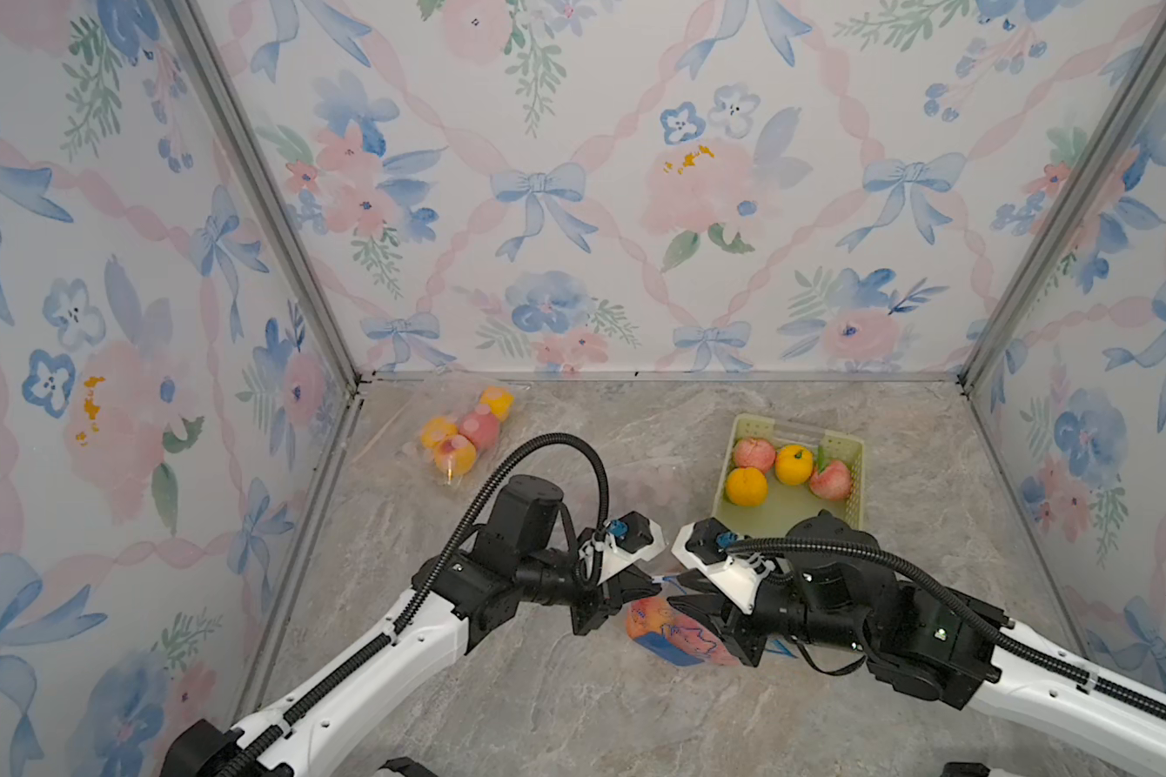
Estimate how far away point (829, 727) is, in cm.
84.0
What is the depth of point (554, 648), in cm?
90.1
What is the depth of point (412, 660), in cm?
50.7
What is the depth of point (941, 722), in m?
0.842
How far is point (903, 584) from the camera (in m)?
0.549
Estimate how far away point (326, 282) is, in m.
1.094
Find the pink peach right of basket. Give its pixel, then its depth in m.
(833, 483), 1.007 m
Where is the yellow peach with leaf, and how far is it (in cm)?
(794, 465), 104.0 cm
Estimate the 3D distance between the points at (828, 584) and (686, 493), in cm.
56.7
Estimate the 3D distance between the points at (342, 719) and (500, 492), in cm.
23.3
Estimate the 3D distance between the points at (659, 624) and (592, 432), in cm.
43.9
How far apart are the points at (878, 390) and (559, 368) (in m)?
0.603
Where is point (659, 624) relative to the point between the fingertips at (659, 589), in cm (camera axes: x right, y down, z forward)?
0.2, 5.2, 4.5
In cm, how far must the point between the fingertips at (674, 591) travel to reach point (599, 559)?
9.5
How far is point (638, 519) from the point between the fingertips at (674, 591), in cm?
9.5
